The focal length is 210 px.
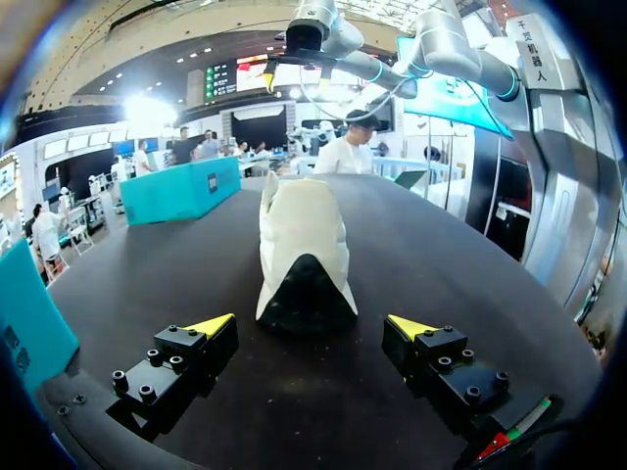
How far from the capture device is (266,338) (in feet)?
0.53

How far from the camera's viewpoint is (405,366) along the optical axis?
0.07 m

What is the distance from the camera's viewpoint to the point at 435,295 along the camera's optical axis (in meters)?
0.20

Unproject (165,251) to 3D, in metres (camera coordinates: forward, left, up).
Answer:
(0.311, 0.268, -0.021)

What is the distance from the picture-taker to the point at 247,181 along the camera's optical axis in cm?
94.4

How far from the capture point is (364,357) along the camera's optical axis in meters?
0.14

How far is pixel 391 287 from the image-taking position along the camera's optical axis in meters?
0.22

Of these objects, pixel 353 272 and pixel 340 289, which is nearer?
pixel 340 289

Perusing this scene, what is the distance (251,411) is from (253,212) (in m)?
0.43

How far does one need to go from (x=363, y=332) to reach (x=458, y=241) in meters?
0.28

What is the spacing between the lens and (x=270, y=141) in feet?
17.68

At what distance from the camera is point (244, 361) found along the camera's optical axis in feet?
0.45

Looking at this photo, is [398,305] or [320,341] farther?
[398,305]

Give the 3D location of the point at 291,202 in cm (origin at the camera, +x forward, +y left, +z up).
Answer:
(13.4, 1.3, 2.5)

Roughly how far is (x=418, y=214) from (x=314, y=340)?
1.326ft

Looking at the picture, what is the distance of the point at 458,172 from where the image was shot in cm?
203.6

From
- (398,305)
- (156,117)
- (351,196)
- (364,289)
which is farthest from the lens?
(156,117)

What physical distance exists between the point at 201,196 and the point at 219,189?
121mm

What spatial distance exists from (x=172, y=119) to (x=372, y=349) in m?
7.05

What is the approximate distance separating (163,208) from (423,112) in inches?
60.32

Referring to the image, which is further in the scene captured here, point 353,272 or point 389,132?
point 389,132

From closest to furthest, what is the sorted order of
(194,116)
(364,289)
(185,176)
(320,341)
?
(320,341), (364,289), (185,176), (194,116)

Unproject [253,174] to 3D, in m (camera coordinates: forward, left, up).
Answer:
(2.433, 0.728, 0.813)
